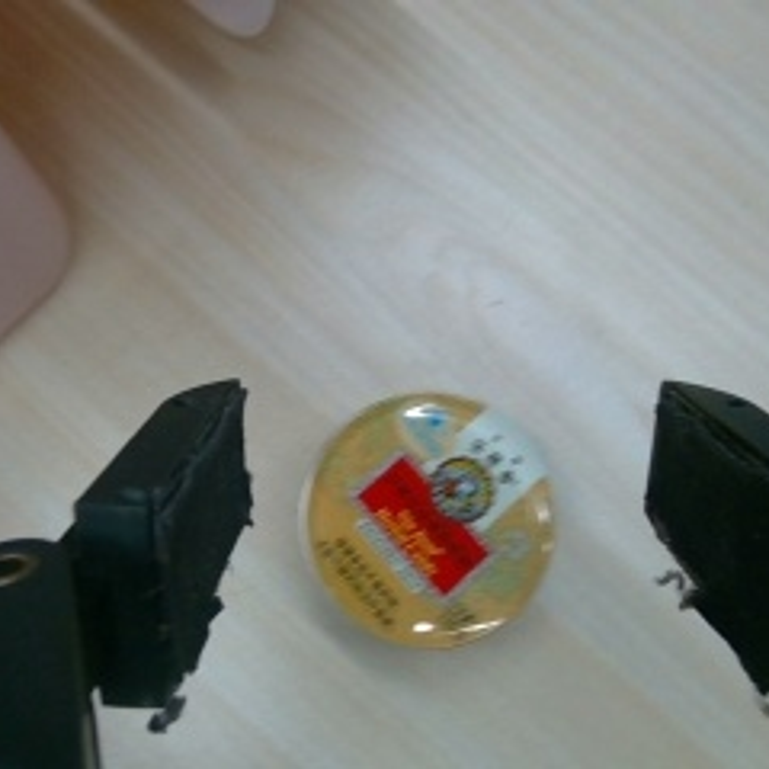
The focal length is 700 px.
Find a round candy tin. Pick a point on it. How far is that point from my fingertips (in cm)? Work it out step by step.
Where the fingertips would meet: pixel (440, 437), depth ~ 11.2 cm
Round candy tin: pixel (427, 514), depth ~ 19.1 cm
Forward = object depth - fingertip depth = 19.1 - 11.2 = 7.9 cm
Right of the fingertips ~ 0.3 cm
Down from the fingertips ~ 2.7 cm
Distance = sqrt(forward**2 + right**2 + down**2) = sqrt(7.9**2 + 0.3**2 + 2.7**2) = 8.4 cm
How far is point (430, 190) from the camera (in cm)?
23.4
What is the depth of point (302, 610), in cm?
20.7
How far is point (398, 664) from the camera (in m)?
0.206
